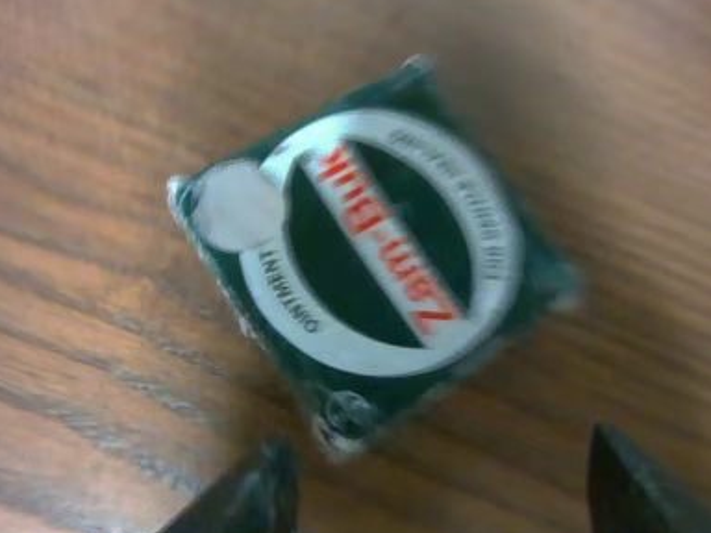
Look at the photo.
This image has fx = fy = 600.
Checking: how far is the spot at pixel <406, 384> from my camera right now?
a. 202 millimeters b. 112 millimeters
b
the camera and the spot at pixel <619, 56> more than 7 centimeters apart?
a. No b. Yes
b
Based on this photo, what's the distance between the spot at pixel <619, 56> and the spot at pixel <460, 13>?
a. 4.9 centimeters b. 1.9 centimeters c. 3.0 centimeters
a
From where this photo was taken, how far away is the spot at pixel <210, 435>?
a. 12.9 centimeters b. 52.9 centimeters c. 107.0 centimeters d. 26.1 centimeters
a
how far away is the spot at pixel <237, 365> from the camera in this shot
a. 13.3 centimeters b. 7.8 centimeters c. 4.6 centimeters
a
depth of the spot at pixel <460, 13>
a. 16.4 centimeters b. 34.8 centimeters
a
